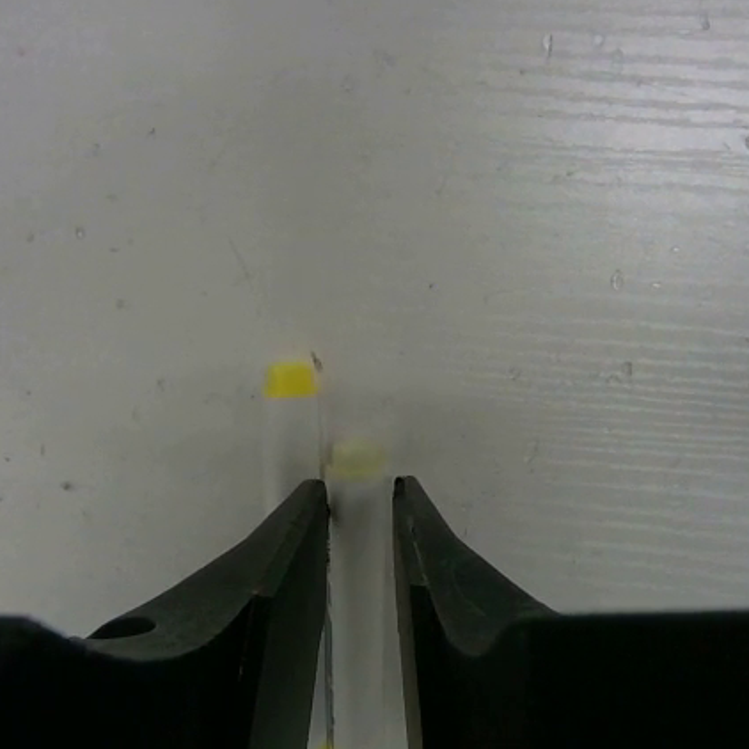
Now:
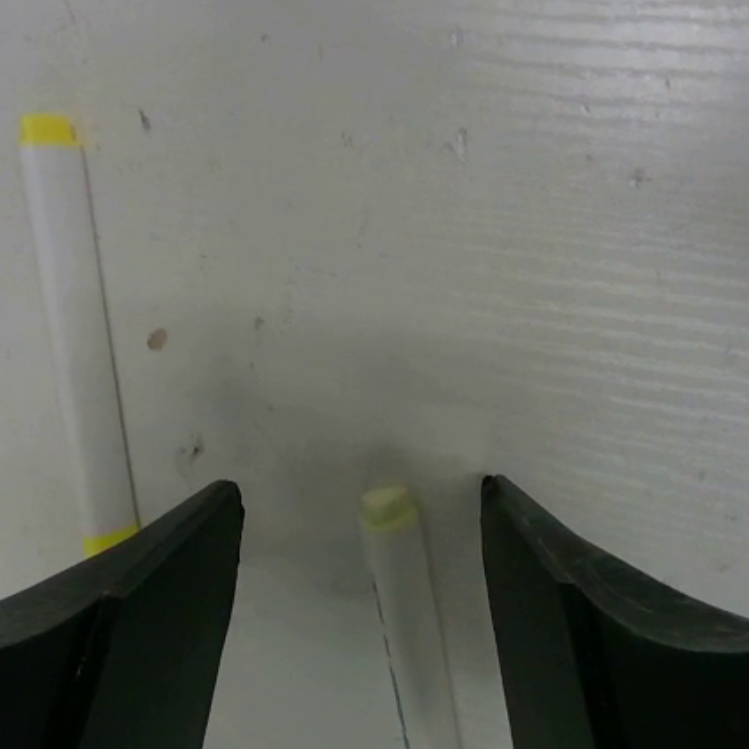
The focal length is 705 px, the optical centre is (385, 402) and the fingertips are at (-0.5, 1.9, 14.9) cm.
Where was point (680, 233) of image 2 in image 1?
out of view
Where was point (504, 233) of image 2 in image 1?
[673, 454]
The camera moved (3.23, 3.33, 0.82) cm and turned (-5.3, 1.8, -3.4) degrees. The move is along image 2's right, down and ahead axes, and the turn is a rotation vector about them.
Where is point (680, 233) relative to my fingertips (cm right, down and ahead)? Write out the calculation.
Match in image 1: out of view, so can't triangulate
Depth ~ 13.7 cm
Right of the camera = (x - centre x) * depth / focal length = (680 - 385) * 13.7 / 705 = 5.7 cm
Down from the camera = (y - centre y) * depth / focal length = (233 - 402) * 13.7 / 705 = -3.3 cm
From the fingertips = (right, down, depth) - fingertips = (5.7, -3.3, 13.7) - (-0.5, 1.9, 14.9) = (6.2, -5.2, -1.2) cm
Is that point where the fingertips would close? no
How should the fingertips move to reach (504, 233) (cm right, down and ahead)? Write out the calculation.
Match in image 1: (673, 454)
Lens distortion: small
With the camera's turn undone = (673, 454) rotated by (5.3, -1.8, 3.4) degrees = (645, 405)
Shift in y = 405 - 233 = 172 px
Pixels from centre = 405 - 402 = 3 px
Depth = (focal length * move down - pixels from centre * move ahead) / shift = (705 * 3.33 - 3 * 0.82) / 172 = (2347.65 - 2.46) / 172 = 2345.19 / 172 = 13.6 cm
Right of the camera = (x - centre x) * depth / focal length = (504 - 385) * 13.6 / 705 = 2.3 cm
Down from the camera = (y - centre y) * depth / focal length = (233 - 402) * 13.6 / 705 = -3.3 cm
From the fingertips = (right, down, depth) - fingertips = (2.3, -3.3, 13.6) - (-0.5, 1.9, 14.9) = (2.8, -5.2, -1.3) cm
Is that point where the fingertips would close? no
